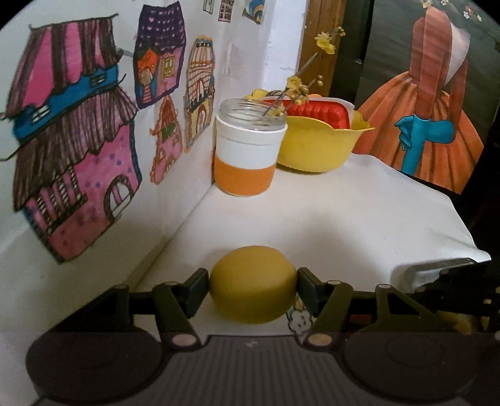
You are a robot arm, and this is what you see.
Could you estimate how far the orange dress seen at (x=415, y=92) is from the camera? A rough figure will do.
About 21 in.

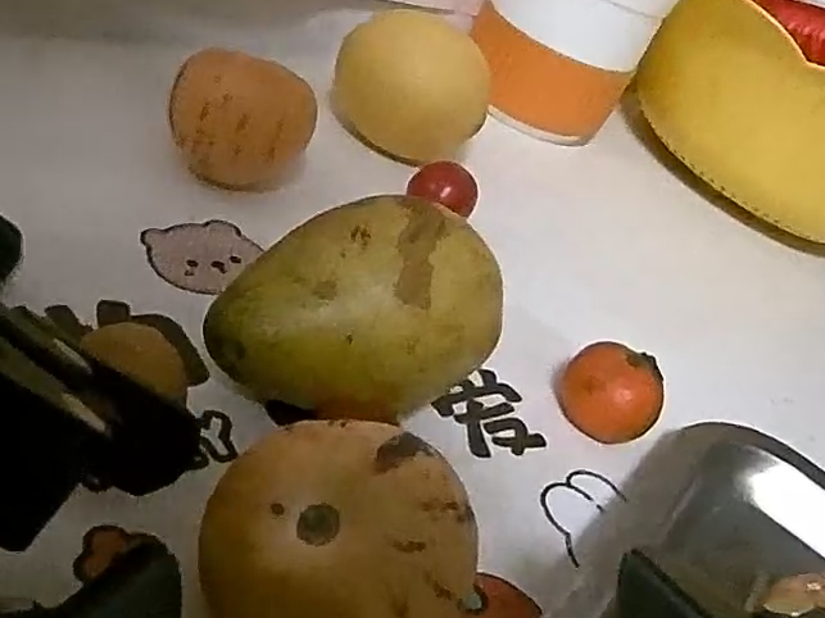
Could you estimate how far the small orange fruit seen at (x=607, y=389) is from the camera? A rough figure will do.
About 11 in.

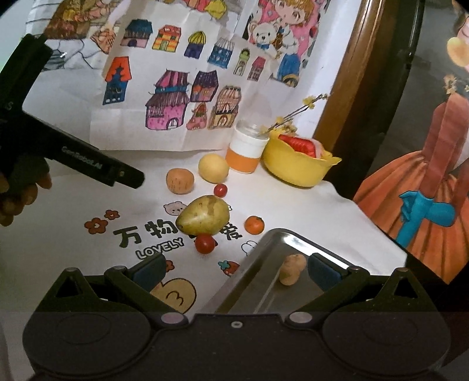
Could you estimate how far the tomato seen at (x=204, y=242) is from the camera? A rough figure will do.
About 10 in.

